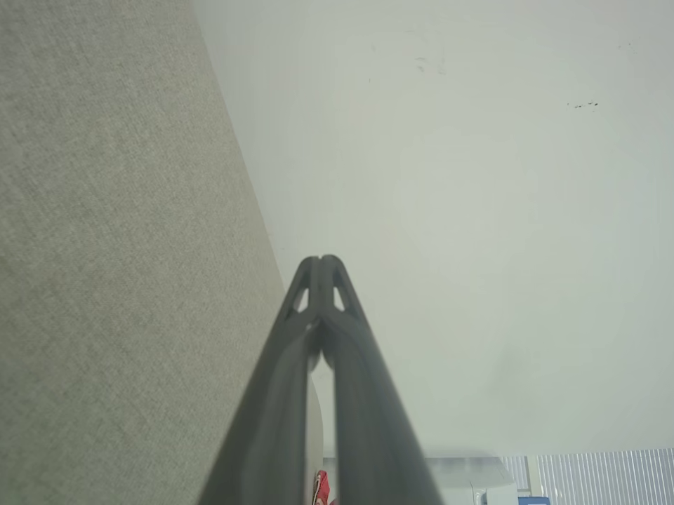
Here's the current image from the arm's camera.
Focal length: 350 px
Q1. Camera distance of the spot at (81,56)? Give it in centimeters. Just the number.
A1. 16.9

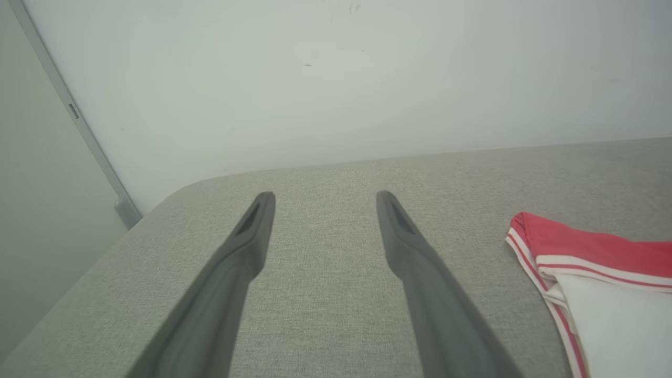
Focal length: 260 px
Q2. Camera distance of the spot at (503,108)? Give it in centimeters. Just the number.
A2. 56.6

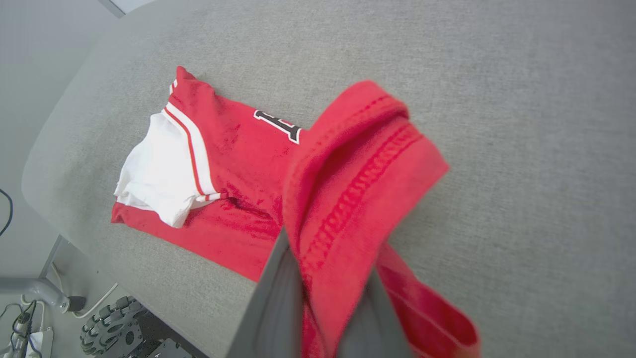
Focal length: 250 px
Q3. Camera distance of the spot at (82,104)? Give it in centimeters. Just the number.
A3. 43.1

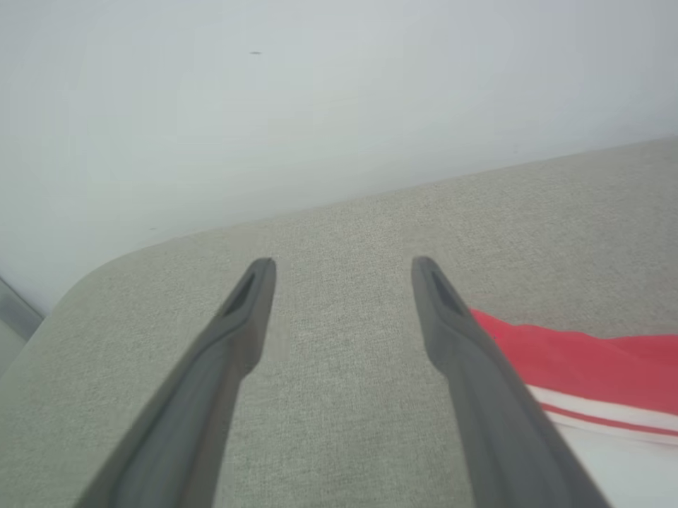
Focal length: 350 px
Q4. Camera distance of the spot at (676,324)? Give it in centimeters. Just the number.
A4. 20.6

